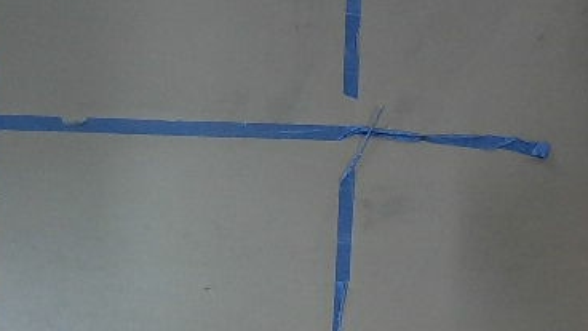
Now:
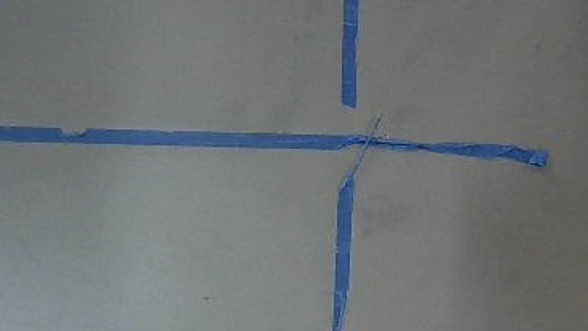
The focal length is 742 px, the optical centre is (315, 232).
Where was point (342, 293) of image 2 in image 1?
[343, 284]
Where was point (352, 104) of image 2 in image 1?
[354, 95]
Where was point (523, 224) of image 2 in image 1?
[524, 216]
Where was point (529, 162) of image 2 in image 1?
[531, 154]
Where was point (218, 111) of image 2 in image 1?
[219, 100]
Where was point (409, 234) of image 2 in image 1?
[410, 225]
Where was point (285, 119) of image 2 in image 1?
[286, 109]
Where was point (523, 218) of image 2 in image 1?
[524, 210]
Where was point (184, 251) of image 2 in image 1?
[184, 241]
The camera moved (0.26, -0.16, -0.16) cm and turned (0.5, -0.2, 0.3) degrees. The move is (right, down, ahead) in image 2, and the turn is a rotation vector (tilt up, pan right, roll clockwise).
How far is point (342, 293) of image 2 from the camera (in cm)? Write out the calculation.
Match in image 1: (343, 284)
Lens distortion: small
Without the rotation = (343, 284) rotated by (-0.5, 0.2, -0.3) degrees = (346, 290)
Parallax in x = 346 - 342 = 4 px, too small to triangulate
Depth by eye ≈ 51.2 cm
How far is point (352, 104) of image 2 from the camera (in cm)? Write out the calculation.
Match in image 1: (354, 95)
Lens distortion: small
Without the rotation = (354, 95) rotated by (-0.5, 0.2, -0.3) degrees = (356, 101)
Parallax in x = 356 - 352 = 4 px, too small to triangulate
Depth by eye ≈ 49.2 cm
